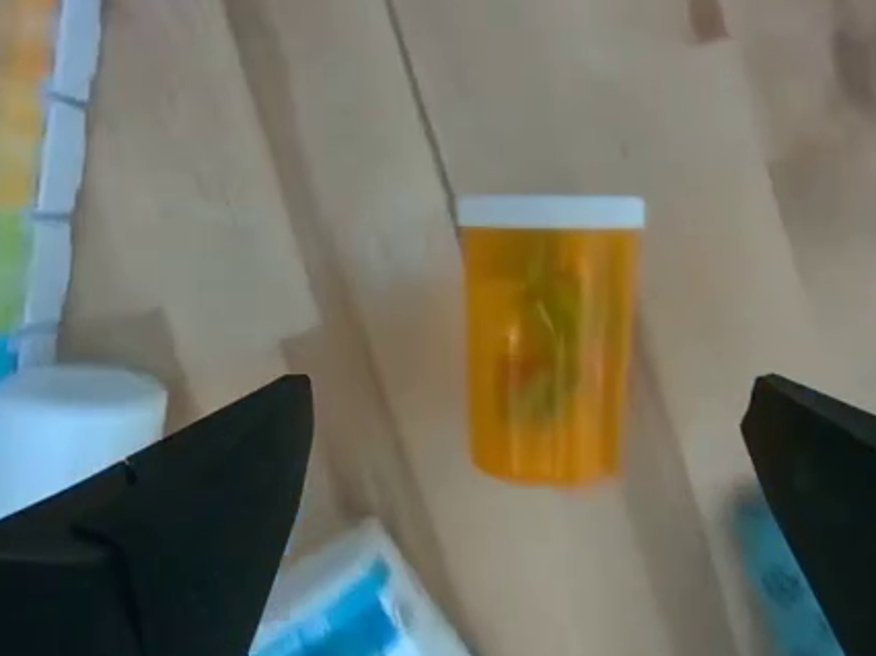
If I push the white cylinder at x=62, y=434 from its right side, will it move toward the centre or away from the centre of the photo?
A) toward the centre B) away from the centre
B
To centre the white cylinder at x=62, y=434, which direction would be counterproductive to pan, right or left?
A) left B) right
B
